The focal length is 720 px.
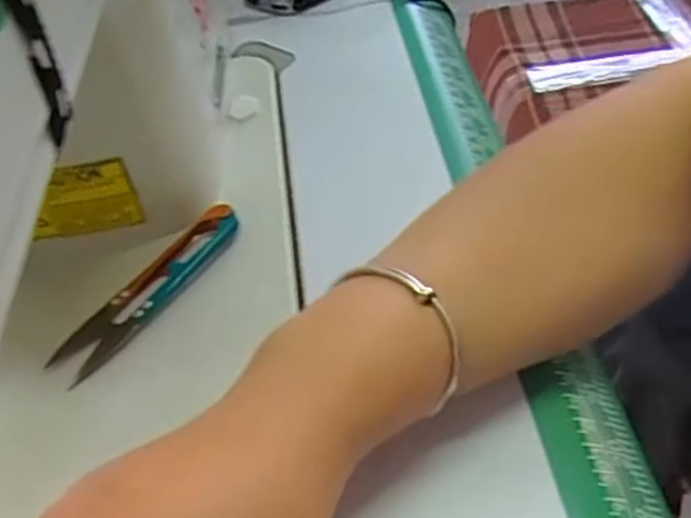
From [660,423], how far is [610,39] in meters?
0.62

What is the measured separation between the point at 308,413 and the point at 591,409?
11.7 cm

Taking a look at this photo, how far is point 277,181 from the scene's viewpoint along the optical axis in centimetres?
35.8

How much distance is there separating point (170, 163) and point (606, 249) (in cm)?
18.3

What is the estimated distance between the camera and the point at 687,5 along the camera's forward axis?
0.99 meters

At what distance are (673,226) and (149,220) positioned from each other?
218 millimetres

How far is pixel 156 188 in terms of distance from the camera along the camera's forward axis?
0.32 metres

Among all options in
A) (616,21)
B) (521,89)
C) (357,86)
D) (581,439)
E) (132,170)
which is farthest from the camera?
(616,21)

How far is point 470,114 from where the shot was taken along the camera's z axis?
385 millimetres

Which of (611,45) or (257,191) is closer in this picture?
(257,191)

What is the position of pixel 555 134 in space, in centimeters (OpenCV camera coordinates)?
(8.2, -4.8, 27.7)

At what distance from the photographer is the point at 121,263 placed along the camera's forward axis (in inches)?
13.03

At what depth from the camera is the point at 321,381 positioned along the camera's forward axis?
0.21 metres

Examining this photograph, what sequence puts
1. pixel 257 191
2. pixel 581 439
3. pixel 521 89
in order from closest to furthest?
pixel 581 439 < pixel 257 191 < pixel 521 89

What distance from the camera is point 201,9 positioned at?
35.0 centimetres

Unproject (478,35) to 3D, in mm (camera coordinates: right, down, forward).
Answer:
(201, -336, 1078)

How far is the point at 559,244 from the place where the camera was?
0.25 meters

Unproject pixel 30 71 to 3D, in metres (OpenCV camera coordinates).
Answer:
(-0.067, -0.040, 0.151)

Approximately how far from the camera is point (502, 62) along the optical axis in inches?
38.77

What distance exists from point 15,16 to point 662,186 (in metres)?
0.21

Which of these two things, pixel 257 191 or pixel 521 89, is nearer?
pixel 257 191

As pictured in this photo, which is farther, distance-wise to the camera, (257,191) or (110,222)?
(257,191)

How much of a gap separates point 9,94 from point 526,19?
0.98 metres
